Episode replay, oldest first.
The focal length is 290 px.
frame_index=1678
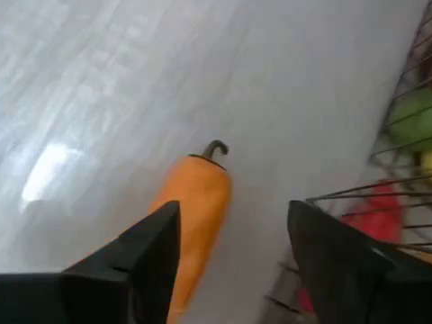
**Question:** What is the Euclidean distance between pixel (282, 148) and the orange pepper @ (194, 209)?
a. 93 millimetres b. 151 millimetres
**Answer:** a

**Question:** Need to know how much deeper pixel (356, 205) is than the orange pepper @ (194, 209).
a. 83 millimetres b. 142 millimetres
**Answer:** a

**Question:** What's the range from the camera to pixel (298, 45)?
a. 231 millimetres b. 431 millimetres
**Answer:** a

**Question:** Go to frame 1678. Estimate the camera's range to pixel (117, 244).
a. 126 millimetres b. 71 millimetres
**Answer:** b

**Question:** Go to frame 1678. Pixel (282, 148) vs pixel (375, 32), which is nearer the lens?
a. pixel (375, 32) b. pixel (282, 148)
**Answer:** b

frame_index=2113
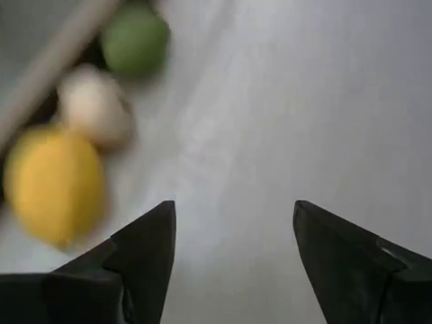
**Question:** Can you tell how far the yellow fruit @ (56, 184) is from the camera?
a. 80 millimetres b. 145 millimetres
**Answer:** b

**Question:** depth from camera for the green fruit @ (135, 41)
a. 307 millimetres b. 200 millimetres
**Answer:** b

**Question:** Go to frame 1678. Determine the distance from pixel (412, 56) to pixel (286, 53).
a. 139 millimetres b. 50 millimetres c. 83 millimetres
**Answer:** a

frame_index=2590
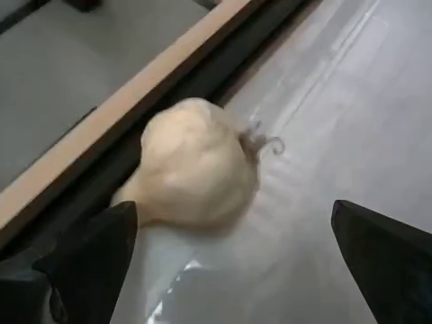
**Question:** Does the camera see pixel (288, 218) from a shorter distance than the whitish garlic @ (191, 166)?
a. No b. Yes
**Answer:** a

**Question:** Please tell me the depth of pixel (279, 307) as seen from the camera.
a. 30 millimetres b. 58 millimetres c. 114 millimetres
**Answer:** c

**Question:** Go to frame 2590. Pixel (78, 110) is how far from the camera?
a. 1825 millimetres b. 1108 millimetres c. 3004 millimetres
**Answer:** b

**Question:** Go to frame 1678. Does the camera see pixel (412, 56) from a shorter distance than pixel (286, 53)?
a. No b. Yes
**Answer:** a

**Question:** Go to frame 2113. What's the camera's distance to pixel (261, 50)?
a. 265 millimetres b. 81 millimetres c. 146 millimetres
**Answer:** a

